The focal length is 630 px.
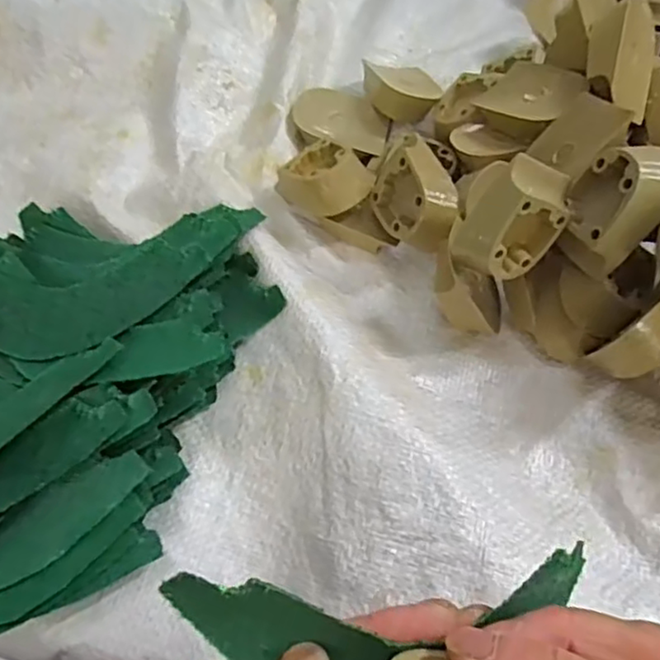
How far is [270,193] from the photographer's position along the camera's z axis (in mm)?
369

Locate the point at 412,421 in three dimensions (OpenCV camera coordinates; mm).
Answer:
(37, 40, 281)

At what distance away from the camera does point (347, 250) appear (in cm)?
35.6

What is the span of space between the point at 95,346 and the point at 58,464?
0.174 ft

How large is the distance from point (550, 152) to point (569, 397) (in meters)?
0.12

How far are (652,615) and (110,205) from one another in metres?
0.34

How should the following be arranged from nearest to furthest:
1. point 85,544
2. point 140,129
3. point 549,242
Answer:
point 85,544 < point 549,242 < point 140,129

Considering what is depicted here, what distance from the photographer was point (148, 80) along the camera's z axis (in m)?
0.42

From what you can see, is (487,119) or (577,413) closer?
(577,413)

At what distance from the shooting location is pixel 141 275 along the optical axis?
0.948 feet

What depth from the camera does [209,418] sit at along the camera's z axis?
31.5 centimetres

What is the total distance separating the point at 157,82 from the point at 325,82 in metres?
0.11

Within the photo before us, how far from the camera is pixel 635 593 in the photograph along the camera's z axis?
261 millimetres

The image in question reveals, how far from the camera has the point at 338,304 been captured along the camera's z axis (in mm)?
324

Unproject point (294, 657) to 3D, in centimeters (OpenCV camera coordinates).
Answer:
(-0.9, 8.3, 16.1)

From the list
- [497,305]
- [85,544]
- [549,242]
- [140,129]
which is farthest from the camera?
[140,129]

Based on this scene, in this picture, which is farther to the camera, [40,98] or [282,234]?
[40,98]

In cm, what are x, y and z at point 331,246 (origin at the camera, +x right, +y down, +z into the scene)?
(0.1, -4.7, 35.7)

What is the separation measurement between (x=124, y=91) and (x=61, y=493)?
274mm

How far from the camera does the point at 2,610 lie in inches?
9.81

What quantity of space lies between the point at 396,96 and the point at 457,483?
0.775 ft

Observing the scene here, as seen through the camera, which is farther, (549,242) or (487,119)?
(487,119)

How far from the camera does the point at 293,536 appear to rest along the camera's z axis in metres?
0.28
